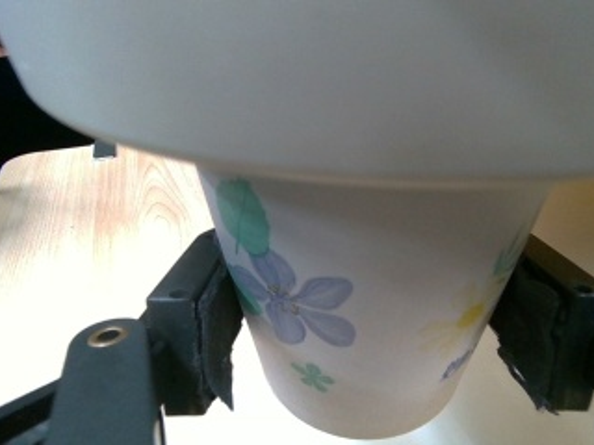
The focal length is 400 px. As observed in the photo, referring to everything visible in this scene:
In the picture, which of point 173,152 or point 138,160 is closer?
point 173,152

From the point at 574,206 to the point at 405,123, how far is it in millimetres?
380

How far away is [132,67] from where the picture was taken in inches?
1.39

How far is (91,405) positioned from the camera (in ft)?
0.174

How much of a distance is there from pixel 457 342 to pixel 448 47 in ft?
0.189

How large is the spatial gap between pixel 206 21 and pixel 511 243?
0.051 metres

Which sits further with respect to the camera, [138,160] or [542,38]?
[138,160]

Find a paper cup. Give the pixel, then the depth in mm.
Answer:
(372,306), 62 mm

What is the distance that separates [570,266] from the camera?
74 millimetres

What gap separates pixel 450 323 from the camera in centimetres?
6.7

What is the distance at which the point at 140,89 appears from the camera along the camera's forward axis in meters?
0.036

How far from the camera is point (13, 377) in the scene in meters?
0.209

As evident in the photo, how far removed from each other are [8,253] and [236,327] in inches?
10.84

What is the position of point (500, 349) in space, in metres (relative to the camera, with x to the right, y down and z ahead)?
(0.045, 0.028, 0.085)

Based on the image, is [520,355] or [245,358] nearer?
[520,355]

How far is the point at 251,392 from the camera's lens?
0.635 ft

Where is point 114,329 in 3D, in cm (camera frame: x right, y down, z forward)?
(-2.9, 1.7, 6.6)

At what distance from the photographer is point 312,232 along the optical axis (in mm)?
54
